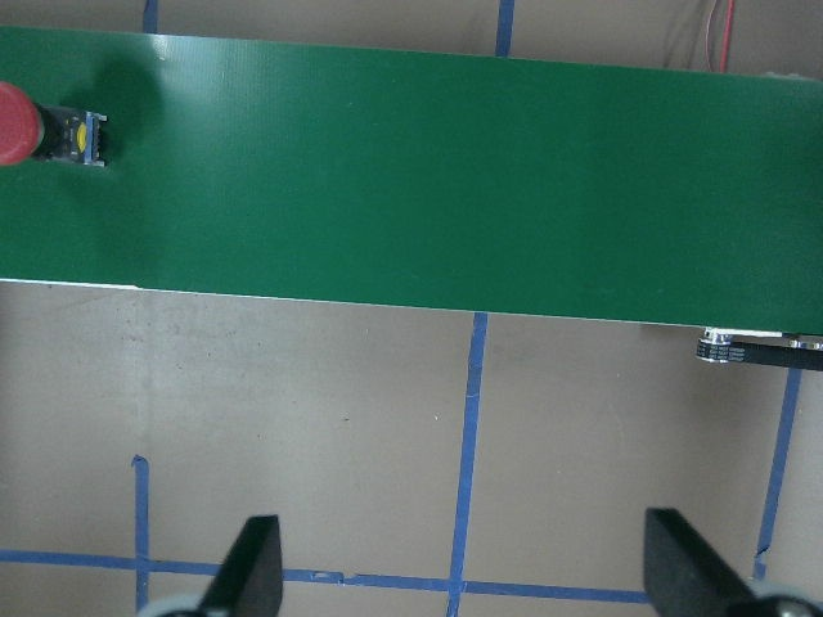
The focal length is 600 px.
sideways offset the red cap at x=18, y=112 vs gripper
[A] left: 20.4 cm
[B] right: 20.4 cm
[A]

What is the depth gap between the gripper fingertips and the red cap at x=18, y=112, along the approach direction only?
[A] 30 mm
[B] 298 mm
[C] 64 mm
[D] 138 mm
[D]

